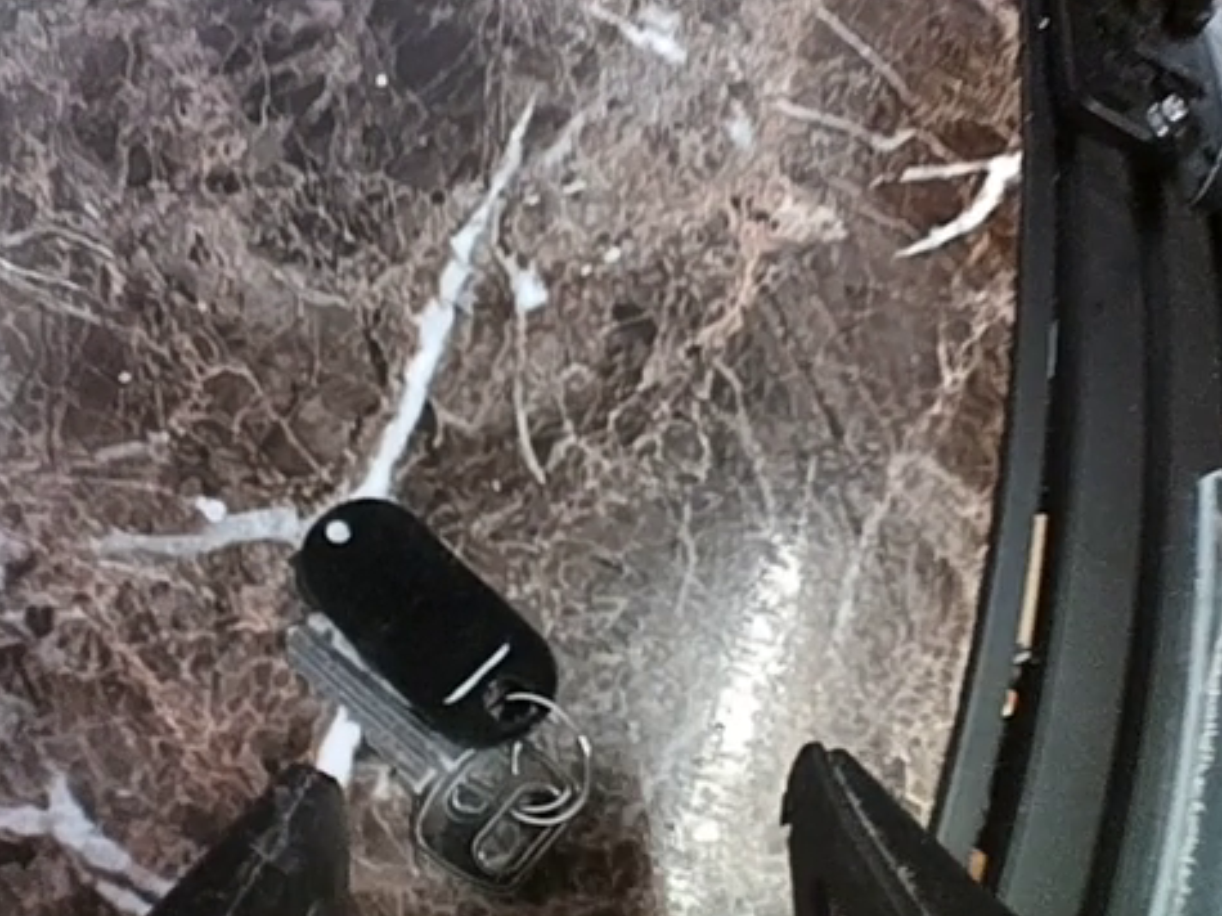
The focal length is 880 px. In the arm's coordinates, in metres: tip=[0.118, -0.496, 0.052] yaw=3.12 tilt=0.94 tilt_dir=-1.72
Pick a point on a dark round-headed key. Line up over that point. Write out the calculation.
Dark round-headed key: at (448, 641)
Going straight down, the gripper lands at: (531, 799)
Error right in the image ≈ -0.014 m
Error up in the image ≈ 0.025 m
Image right, in the arm's axes = (cos(yaw), sin(yaw)) = (cos(3.12), sin(3.12)) = (-1.000, 0.022)
Image up, in the arm's axes = (-sin(yaw), cos(yaw)) = (-0.022, -1.000)
Move = error right * image right + error up * image up = -0.014 * (-1.000, 0.022) + 0.025 * (-0.022, -1.000) = (0.013, -0.025) m
Target = tip + move = (0.118, -0.496) + (0.013, -0.025) = (0.131, -0.521) m
Distance to move = sqrt(0.013^2 + (-0.025)^2) = 0.028 m
Lined up before moving (within 0.02 m)? 0.028 >= 0.02, so no
